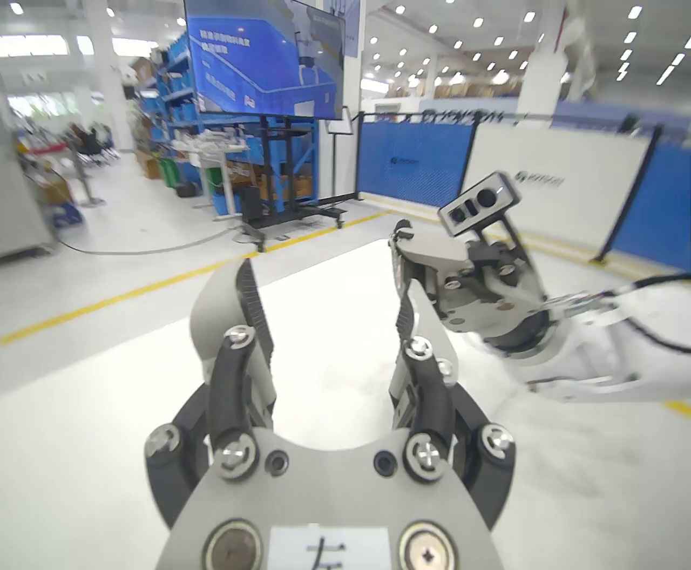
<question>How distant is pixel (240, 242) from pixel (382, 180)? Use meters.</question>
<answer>around 2.13 m</answer>
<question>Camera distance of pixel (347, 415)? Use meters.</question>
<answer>around 0.30 m</answer>
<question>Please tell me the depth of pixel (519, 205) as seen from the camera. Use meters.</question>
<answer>around 2.57 m</answer>
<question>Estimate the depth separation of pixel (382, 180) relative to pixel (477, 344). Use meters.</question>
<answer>around 3.10 m</answer>
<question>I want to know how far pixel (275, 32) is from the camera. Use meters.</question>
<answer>around 1.77 m</answer>
